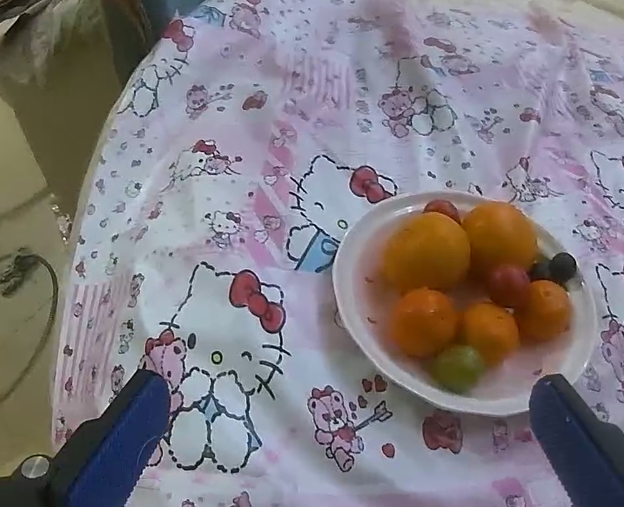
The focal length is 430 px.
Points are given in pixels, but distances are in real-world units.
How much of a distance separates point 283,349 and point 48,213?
1109 mm

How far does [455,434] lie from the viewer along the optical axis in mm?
232

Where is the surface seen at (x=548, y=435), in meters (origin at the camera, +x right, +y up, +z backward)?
(0.057, -0.045, -0.086)

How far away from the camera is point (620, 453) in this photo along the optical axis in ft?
0.20

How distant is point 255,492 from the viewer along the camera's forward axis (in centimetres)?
19.9

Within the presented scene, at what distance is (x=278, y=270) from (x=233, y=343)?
6.8 cm

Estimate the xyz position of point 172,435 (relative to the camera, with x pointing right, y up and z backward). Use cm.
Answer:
(-8.0, -10.1, -21.7)

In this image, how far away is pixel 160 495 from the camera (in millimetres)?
194

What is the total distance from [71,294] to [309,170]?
0.24m

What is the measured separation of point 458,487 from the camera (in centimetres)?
21.0

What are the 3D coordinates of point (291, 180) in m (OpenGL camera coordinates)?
(-0.017, 0.060, -0.350)

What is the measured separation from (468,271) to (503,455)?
133 millimetres

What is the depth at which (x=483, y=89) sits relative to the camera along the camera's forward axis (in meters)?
0.48

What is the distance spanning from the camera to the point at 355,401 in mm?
245

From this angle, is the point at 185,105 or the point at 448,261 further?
the point at 185,105

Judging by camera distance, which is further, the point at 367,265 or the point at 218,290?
the point at 367,265

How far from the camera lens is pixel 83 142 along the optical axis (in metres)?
0.76

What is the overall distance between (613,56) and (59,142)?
1.09m

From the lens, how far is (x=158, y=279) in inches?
11.43

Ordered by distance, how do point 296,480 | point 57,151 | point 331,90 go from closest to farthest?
point 296,480
point 331,90
point 57,151

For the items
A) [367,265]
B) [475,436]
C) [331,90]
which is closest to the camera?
[475,436]

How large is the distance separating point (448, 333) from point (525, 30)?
634 millimetres

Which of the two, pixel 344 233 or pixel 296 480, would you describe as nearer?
pixel 296 480
